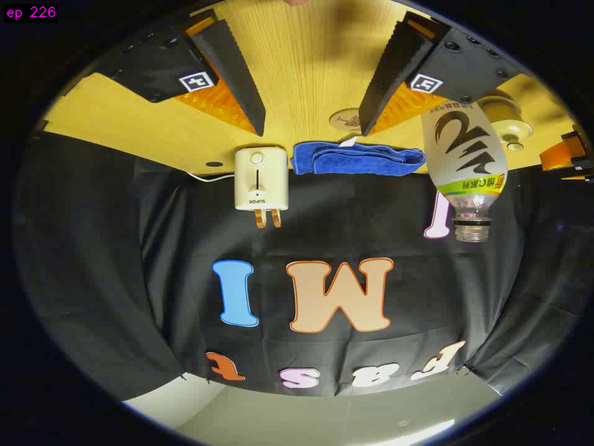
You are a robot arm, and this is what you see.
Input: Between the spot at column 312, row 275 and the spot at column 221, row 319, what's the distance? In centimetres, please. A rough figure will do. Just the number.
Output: 49
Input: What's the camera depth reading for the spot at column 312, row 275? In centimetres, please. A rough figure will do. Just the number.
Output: 69
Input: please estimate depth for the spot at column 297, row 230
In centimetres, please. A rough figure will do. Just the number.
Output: 73
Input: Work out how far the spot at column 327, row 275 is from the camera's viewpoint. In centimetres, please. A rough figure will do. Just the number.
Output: 68
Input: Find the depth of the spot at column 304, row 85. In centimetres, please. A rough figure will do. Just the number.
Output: 21
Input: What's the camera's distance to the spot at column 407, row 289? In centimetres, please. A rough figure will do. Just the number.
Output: 65
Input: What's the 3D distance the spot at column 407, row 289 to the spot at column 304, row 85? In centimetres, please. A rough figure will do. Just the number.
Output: 80
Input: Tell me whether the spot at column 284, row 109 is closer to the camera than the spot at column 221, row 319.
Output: Yep.
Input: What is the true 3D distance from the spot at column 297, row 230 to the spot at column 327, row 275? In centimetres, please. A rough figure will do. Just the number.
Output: 22
